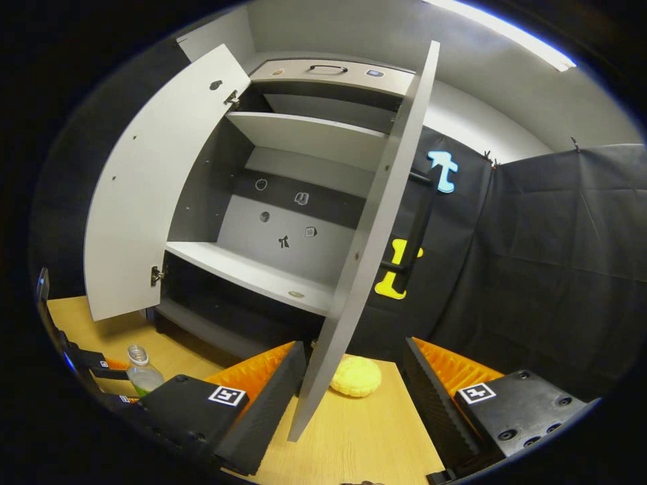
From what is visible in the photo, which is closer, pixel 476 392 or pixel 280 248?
pixel 476 392

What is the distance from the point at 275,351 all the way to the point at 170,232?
0.515m

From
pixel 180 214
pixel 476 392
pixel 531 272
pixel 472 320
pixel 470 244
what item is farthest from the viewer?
pixel 470 244

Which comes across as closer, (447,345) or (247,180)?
(247,180)

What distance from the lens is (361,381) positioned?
20.06 inches

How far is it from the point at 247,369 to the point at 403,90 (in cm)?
64.4

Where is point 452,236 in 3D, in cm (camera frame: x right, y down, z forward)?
(63.9, -4.0, 93.2)

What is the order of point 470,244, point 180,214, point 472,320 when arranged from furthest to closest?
point 470,244, point 472,320, point 180,214

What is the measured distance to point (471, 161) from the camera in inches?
37.65

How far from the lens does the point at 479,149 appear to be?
41.45 inches

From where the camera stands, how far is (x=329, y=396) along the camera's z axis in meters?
0.497

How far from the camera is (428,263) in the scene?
93.8cm

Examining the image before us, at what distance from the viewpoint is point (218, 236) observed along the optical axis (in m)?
0.695

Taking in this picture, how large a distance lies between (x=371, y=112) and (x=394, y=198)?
0.541m

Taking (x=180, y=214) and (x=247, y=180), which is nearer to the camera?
(x=180, y=214)

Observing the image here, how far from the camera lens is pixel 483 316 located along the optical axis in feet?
2.321

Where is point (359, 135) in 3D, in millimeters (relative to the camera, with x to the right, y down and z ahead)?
(75, -281, 436)

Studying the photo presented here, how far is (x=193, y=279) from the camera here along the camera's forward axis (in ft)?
2.099

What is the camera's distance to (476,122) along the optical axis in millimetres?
1110

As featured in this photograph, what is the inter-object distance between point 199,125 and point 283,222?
1.379ft

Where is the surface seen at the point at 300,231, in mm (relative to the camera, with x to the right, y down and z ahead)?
(-73, -39, 664)

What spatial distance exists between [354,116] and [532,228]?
2.933ft

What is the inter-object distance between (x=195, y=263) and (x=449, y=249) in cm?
104.7
